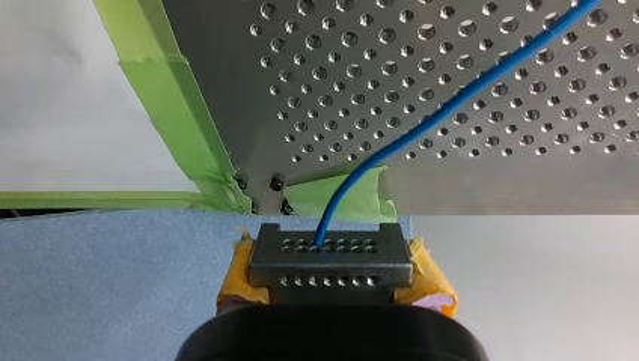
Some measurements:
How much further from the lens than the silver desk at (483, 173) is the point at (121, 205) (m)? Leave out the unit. 0.096
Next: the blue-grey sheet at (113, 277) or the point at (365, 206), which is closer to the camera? point at (365, 206)
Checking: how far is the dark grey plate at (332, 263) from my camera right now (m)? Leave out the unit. 0.113
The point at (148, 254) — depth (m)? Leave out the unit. 0.457
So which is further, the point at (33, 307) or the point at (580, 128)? point at (33, 307)
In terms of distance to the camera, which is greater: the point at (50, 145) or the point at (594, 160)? point at (50, 145)
